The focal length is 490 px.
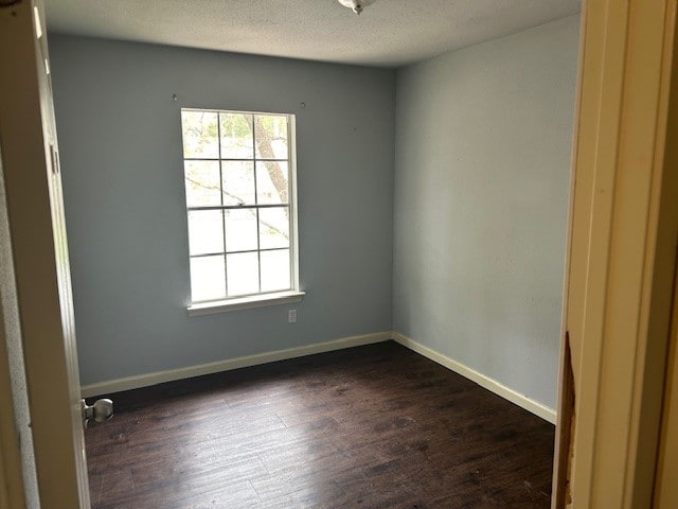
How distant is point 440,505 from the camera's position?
230cm

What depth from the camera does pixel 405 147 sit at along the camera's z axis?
418 cm

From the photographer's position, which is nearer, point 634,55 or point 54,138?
point 634,55

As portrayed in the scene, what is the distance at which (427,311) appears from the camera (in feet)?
13.5

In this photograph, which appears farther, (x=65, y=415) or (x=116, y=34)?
(x=116, y=34)

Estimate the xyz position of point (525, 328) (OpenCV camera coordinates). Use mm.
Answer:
(1224, 482, 3215)

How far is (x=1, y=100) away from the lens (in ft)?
1.94

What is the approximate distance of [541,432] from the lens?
9.65ft

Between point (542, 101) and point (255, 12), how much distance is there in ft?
5.68

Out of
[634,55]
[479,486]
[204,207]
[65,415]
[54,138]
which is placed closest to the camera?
[634,55]

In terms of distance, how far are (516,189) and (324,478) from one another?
2086 mm

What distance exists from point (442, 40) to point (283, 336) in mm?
2527

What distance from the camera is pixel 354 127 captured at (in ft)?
13.5

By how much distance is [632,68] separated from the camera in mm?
584

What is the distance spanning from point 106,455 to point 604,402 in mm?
2793

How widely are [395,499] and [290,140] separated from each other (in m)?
2.68

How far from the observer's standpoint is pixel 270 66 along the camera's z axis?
12.1ft

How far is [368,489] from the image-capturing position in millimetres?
2416

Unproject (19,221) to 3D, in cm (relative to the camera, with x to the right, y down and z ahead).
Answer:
(-40, -4, 62)

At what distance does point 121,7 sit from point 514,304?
291cm

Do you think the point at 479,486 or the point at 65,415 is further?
the point at 479,486

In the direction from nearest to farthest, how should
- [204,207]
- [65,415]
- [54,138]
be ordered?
[65,415] < [54,138] < [204,207]

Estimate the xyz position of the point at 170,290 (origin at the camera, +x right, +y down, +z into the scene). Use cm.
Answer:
(-123, 26, 358)
